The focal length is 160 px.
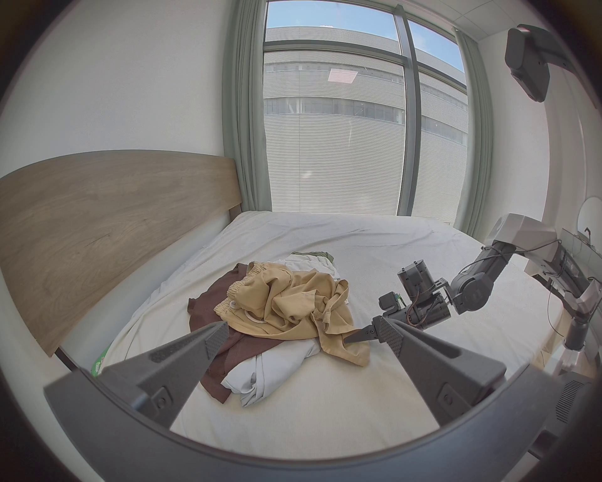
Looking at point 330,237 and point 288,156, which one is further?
point 288,156

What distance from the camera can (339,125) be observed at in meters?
1.250

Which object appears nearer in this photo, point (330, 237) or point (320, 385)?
point (320, 385)

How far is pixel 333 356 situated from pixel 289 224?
87.7 centimetres

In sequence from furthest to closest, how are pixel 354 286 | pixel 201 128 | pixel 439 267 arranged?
pixel 201 128
pixel 439 267
pixel 354 286

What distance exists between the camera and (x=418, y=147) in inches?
45.91

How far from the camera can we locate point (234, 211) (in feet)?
4.413

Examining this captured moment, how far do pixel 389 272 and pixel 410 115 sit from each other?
61.66 inches

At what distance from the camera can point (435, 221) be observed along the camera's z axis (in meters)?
1.300

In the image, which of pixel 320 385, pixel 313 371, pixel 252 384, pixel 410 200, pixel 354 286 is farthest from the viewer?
pixel 410 200

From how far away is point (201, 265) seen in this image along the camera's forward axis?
1.970 feet

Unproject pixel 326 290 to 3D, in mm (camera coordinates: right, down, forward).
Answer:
(66, 127, 406)

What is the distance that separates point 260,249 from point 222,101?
4.254 ft

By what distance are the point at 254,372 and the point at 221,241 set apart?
27.96 inches

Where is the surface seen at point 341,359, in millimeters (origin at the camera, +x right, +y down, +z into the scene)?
(88, 254, 297)

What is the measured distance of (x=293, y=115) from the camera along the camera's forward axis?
4.012ft

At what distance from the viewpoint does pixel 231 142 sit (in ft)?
3.789

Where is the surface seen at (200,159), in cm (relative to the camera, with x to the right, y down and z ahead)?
(-56.3, -46.0, 76.5)

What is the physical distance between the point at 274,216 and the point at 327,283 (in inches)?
37.50

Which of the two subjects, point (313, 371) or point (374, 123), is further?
point (374, 123)

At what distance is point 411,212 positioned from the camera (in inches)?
56.44

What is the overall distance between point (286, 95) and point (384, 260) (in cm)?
154.7

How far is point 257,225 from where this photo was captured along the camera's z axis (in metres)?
1.051
